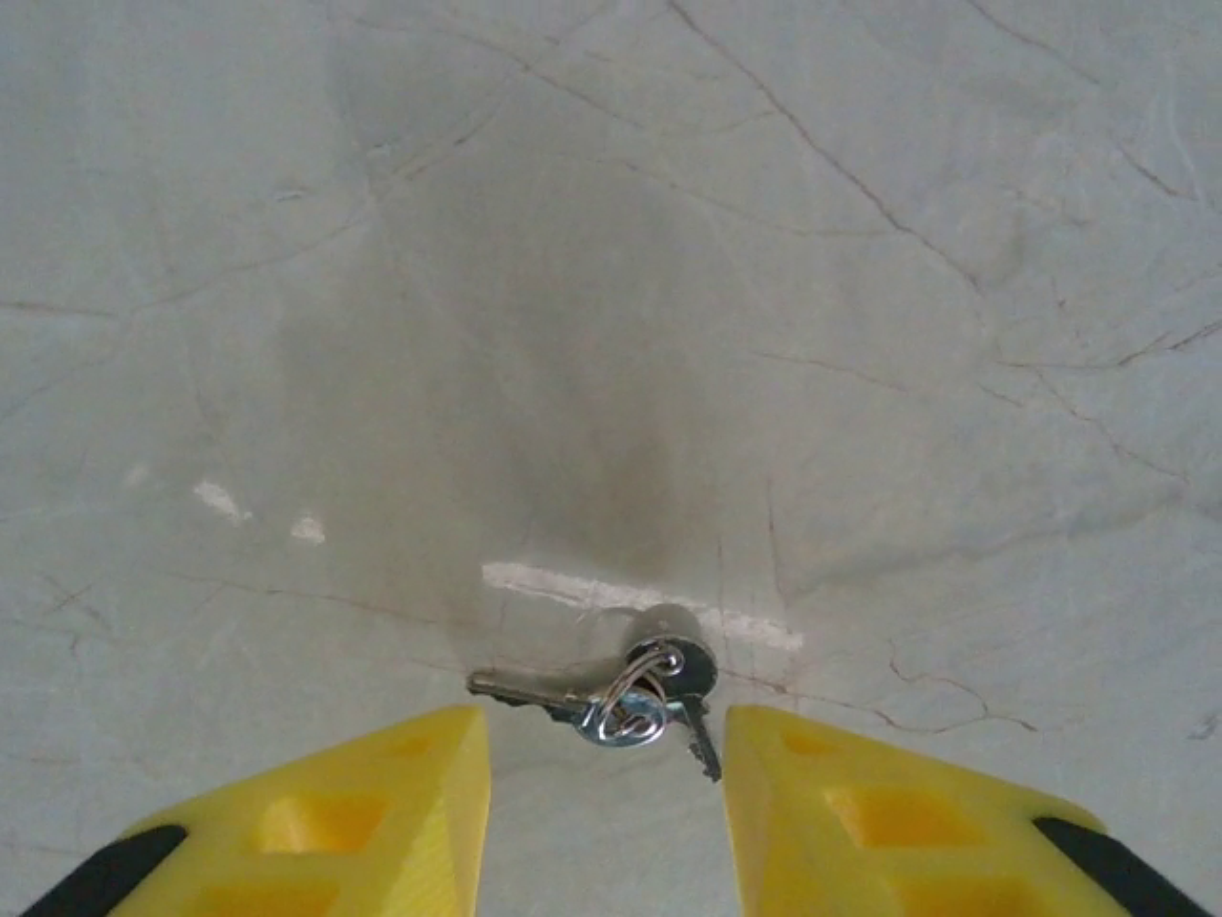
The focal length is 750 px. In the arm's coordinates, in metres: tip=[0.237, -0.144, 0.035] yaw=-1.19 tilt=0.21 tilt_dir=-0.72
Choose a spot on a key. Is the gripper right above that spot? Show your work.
Key: pixel (611, 700)
Going straight down, the gripper lands at: (578, 647)
Gap right in the picture ≈ 0.005 m
Gap up in the picture ≈ -0.009 m
Picture right, in the arm's axes = (cos(yaw), sin(yaw)) = (cos(-1.19), sin(-1.19)) = (0.372, -0.928)
Picture up, in the arm's axes = (-sin(yaw), cos(yaw)) = (0.928, 0.372)
Move = gap right · picture right + gap up · picture up = 0.005 · (0.372, -0.928) + (-0.009) · (0.928, 0.372) = (-0.006, -0.008) m
Target = tip + move = (0.237, -0.144) + (-0.006, -0.008) = (0.231, -0.152) m
Length of the move = √((-0.006)² + (-0.008)²) = 0.010 m
Lined up (within 0.02 m)? 0.010 < 0.02, so yes
